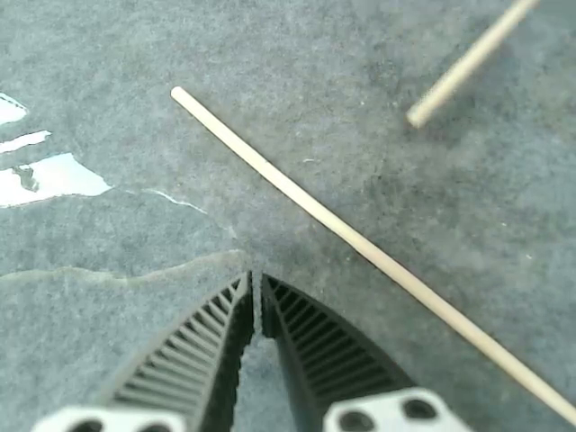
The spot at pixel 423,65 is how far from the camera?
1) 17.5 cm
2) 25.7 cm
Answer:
1
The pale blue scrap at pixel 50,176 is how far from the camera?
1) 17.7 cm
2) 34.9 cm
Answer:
1
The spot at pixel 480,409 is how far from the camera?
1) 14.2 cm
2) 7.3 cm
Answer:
1
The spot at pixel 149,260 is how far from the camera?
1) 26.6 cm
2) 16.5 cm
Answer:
2
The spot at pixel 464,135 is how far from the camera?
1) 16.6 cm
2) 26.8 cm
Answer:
1
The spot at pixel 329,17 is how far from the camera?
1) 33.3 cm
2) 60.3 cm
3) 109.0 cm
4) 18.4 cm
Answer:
4
